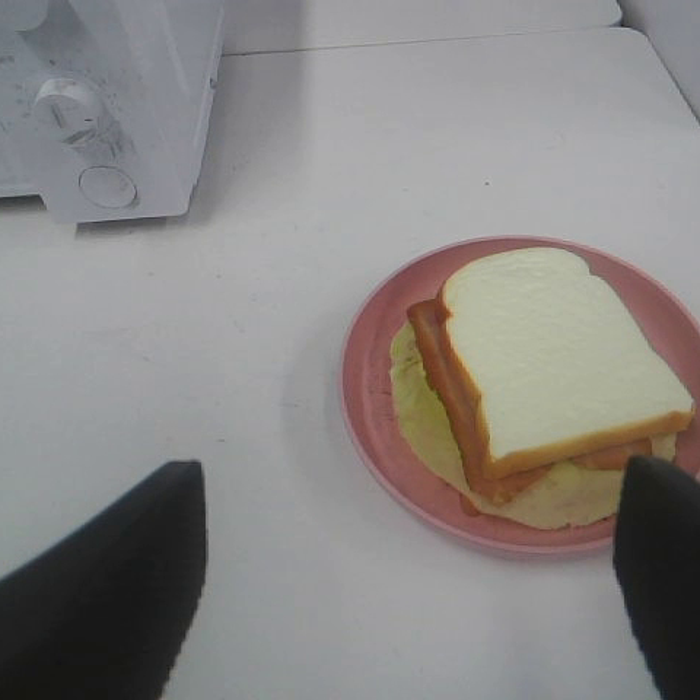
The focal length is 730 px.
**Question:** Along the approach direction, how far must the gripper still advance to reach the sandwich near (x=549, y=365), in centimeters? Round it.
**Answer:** 24

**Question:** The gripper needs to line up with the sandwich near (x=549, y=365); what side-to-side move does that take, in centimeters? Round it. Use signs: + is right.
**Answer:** 8

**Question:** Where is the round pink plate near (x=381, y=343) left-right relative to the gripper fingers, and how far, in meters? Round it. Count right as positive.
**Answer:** -0.01

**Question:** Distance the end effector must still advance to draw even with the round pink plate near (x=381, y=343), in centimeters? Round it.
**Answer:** 30

